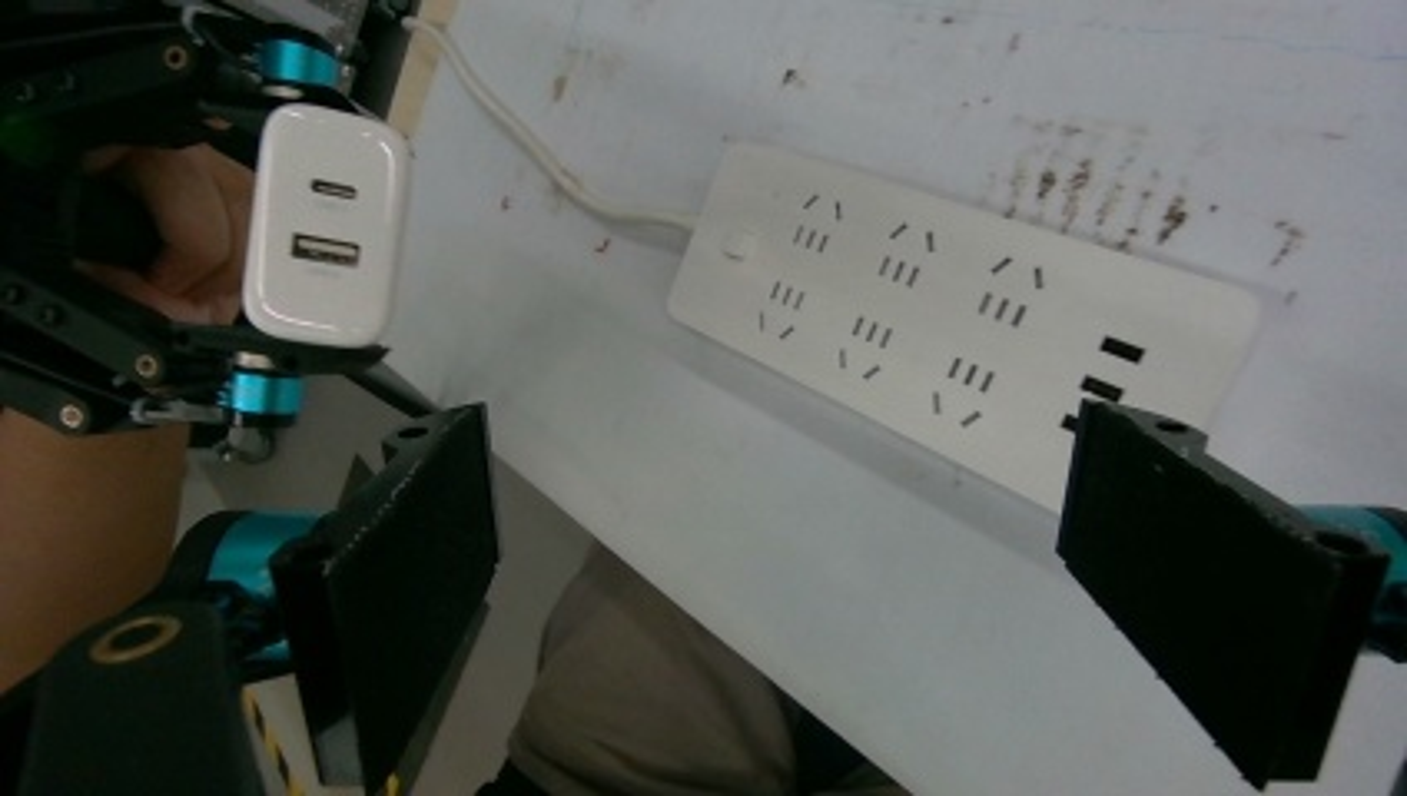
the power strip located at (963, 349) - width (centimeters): 8.6
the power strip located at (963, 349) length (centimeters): 21.3
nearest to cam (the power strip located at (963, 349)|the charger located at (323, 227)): charger
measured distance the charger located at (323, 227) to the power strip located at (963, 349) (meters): 0.207
